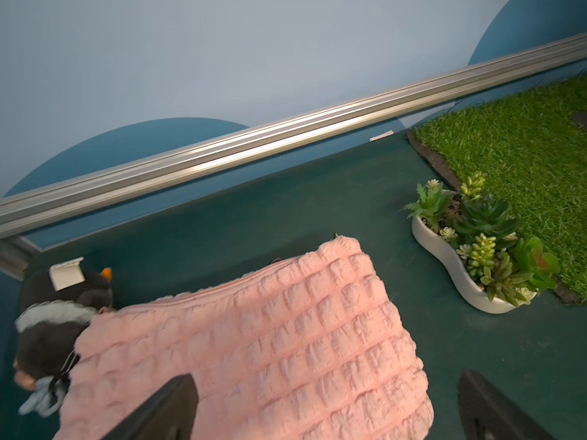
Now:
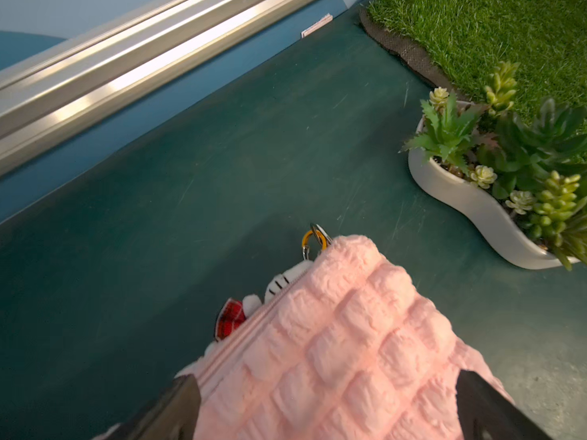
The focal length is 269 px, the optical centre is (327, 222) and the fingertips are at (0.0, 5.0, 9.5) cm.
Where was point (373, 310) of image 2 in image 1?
[344, 268]
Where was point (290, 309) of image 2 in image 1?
[305, 258]
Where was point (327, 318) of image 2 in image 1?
[321, 267]
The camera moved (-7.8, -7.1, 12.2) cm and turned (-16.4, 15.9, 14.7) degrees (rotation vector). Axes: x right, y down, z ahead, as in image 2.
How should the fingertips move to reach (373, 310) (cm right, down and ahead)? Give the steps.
Same point in image 1: (344, 268)
Lens distortion: small
Without the rotation = (344, 268) rotated by (16.4, -15.9, -14.7) degrees = (270, 195)
Parallax in y = 195 − 310 = -115 px
Pixels from centre = 195 − 222 = -27 px
Depth = (focal length × move down − pixels from centre × move ahead) ÷ parallax = (269 × (-7.1) − (-27) × 12.2) ÷ (-115) = (-1909.9 − (-329.4)) ÷ (-115) = -1580.5 ÷ (-115) = 13.7 cm
Right of the camera ≈ 2.3 cm
Down from the camera ≈ 4.2 cm
From the fingertips = (right, down, depth) − fingertips = (2.3, 4.2, 13.7) − (0.0, 5.0, 9.5) = (2.3, -0.8, 4.2) cm
Between the fingers? no
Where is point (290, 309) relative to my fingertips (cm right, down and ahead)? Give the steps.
Same point in image 1: (305, 258)
Lens distortion: small
Without the rotation = (305, 258) rotated by (16.4, -15.9, -14.7) degrees = (227, 195)
Parallax in y = 195 − 309 = -114 px
Pixels from centre = 195 − 222 = -27 px
Depth = (focal length × move down − pixels from centre × move ahead) ÷ parallax = (269 × (-7.1) − (-27) × 12.2) ÷ (-114) = (-1909.9 − (-329.4)) ÷ (-114) = -1580.5 ÷ (-114) = 13.9 cm
Right of the camera ≈ -1.9 cm
Down from the camera ≈ 4.2 cm
From the fingertips = (right, down, depth) − fingertips = (-1.9, 4.2, 13.9) − (0.0, 5.0, 9.5) = (-1.9, -0.8, 4.4) cm
Between the fingers? no
